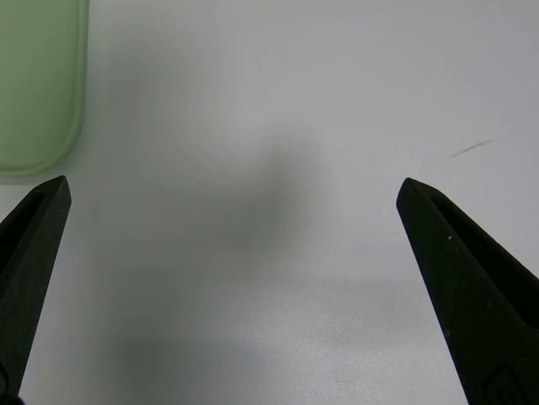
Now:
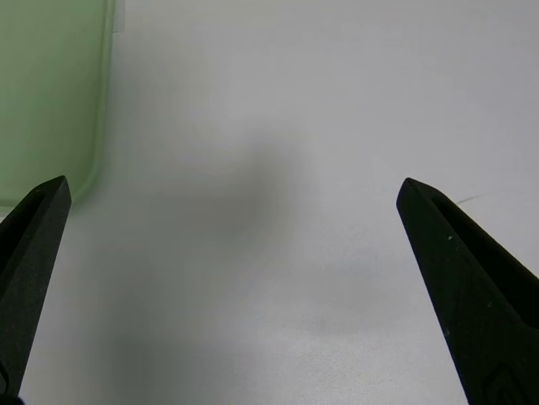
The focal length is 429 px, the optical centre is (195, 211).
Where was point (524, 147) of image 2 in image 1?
[538, 86]
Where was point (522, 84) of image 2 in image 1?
[535, 17]
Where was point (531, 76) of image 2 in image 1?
out of view
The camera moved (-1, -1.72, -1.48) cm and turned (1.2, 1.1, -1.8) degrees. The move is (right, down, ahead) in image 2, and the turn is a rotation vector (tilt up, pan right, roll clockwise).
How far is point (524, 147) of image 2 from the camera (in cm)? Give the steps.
Same point in image 1: (538, 86)
Lens distortion: small
Without the rotation = (538, 86) rotated by (-1.2, -1.1, 1.8) degrees = (526, 108)
Parallax in y = 108 - 147 = -39 px
Pixels from centre = 108 - 211 = -103 px
Depth = (focal length · move down - pixels from centre · move ahead) / parallax = (429 · (-1.72) - (-103) · (-1.48)) / (-39) = (-737.88 - 152.44) / (-39) = -890.32 / (-39) = 22.8 cm
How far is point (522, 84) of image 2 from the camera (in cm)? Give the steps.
Same point in image 1: (535, 17)
Lens distortion: small
Without the rotation = (535, 17) rotated by (-1.2, -1.1, 1.8) degrees = (524, 41)
Parallax in y = 41 - 84 = -43 px
Pixels from centre = 41 - 211 = -170 px
Depth = (focal length · move down - pixels from centre · move ahead) / parallax = (429 · (-1.72) - (-170) · (-1.48)) / (-43) = (-737.88 - 251.6) / (-43) = -989.48 / (-43) = 23.0 cm
